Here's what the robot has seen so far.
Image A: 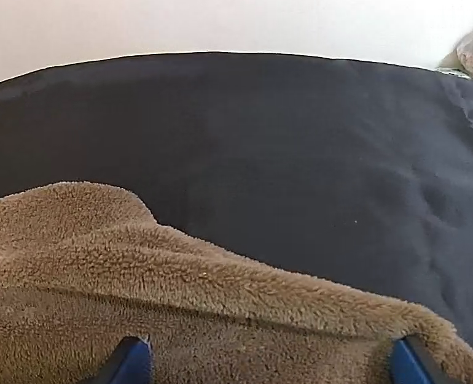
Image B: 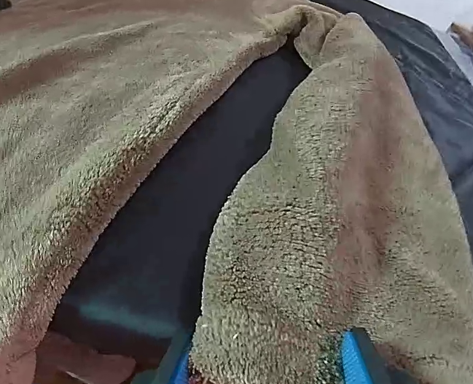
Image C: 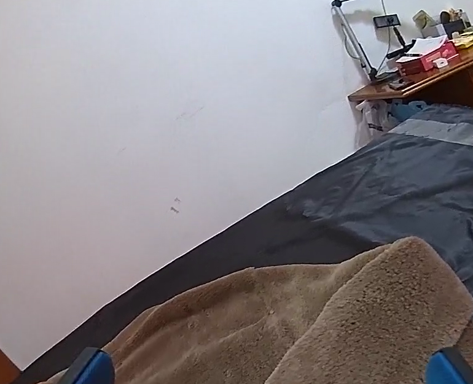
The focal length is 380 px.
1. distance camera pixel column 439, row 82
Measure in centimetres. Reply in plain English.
About 125.4 centimetres from the camera.
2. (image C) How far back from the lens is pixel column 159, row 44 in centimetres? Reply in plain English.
The depth is 144.9 centimetres.
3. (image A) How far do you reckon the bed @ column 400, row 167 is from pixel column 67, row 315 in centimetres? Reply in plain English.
~16.2 centimetres
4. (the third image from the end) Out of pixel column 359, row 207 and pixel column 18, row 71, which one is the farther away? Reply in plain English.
Pixel column 18, row 71, I'd say.
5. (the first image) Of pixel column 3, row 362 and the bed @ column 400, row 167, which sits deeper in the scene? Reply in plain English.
The bed @ column 400, row 167, I'd say.
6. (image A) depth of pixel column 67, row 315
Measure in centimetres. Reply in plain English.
Close to 10.0 centimetres.
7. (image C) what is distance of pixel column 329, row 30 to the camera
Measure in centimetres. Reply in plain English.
Around 153.5 centimetres.
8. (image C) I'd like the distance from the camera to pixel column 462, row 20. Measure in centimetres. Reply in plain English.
Depth: 151.9 centimetres.
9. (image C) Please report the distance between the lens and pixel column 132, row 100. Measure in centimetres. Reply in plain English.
Its depth is about 148.1 centimetres.
